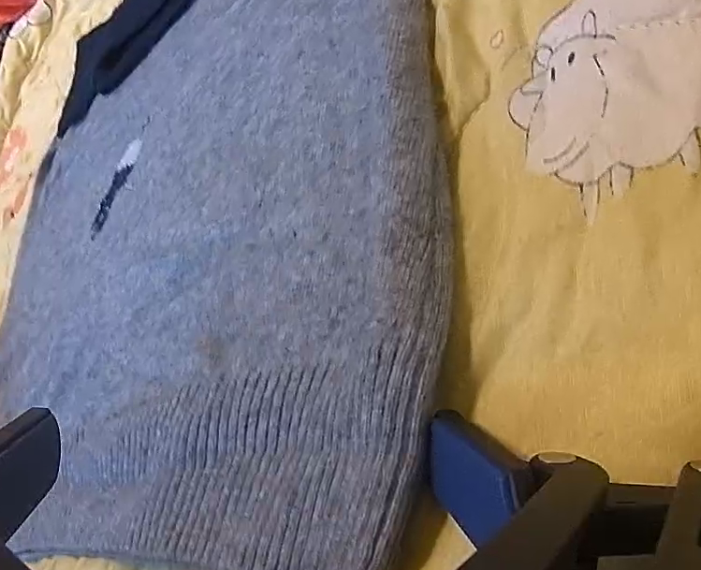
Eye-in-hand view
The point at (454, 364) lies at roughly 15.8 cm from the camera.
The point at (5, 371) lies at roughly 45.1 cm from the camera.
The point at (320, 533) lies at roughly 15.7 cm from the camera.
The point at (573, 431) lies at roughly 12.8 cm from the camera.
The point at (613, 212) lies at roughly 13.9 cm from the camera.
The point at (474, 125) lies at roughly 18.2 cm from the camera.
